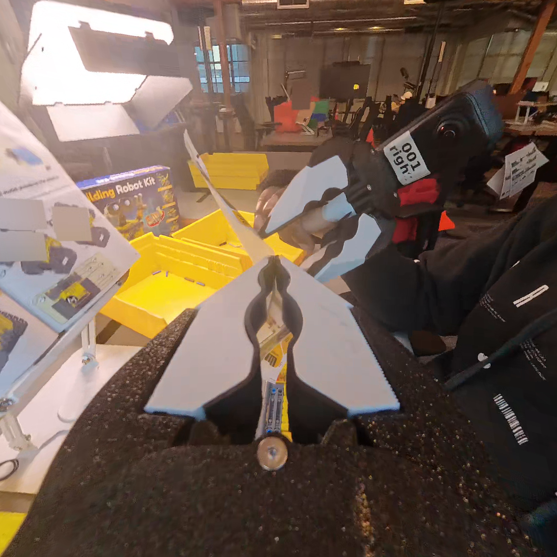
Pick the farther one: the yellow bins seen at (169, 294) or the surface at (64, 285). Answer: the yellow bins seen at (169, 294)
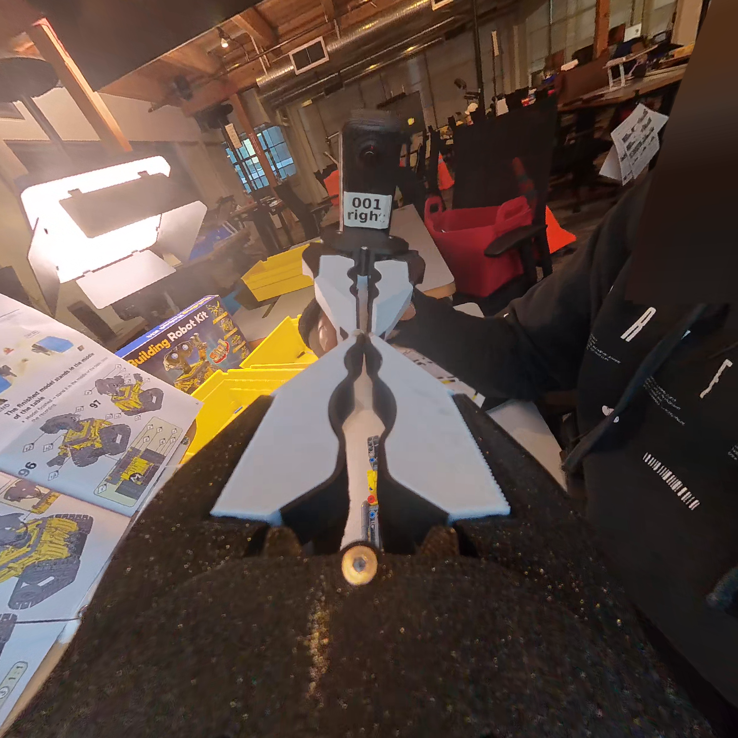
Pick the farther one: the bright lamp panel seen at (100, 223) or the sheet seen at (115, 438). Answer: the bright lamp panel
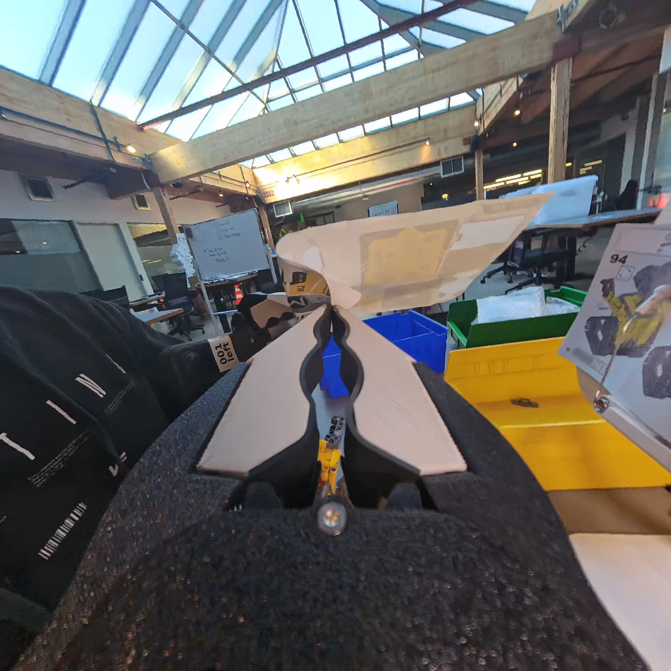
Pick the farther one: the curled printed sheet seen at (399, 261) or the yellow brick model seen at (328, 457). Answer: the yellow brick model
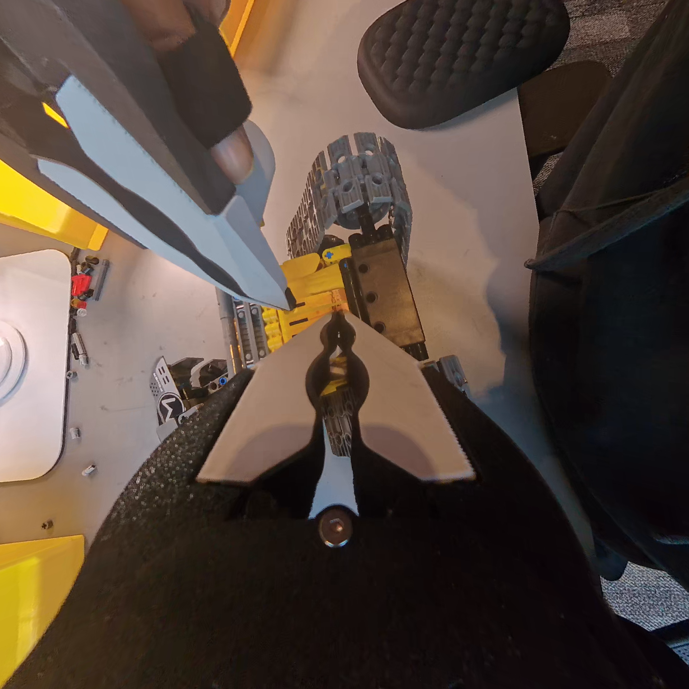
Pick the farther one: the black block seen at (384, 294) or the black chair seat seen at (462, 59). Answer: the black chair seat
